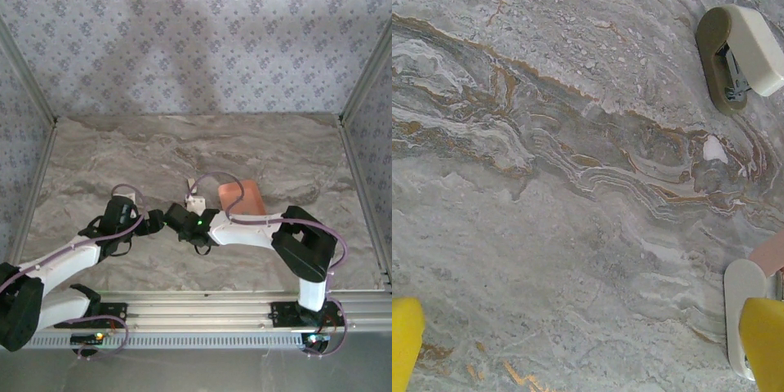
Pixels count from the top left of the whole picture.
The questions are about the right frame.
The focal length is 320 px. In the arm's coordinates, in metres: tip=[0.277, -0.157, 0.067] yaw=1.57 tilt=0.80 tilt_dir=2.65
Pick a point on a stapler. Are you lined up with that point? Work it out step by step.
Stapler: at (735, 298)
Where the gripper would land if lowered straight down: (527, 302)
Gap right in the image: about 0.121 m
Gap up in the image: about -0.002 m
Image right, in the arm's axes = (cos(yaw), sin(yaw)) = (cos(1.57), sin(1.57)) = (0.001, 1.000)
Image up, in the arm's axes = (-sin(yaw), cos(yaw)) = (-1.000, 0.001)
Move = gap right * image right + gap up * image up = 0.121 * (0.001, 1.000) + (-0.002) * (-1.000, 0.001) = (0.002, 0.121) m
New position = tip + move = (0.277, -0.157) + (0.002, 0.121) = (0.279, -0.036) m
Length of the move = sqrt(0.002^2 + 0.121^2) = 0.121 m
Lined up (within 0.02 m)? 0.121 >= 0.02, so no
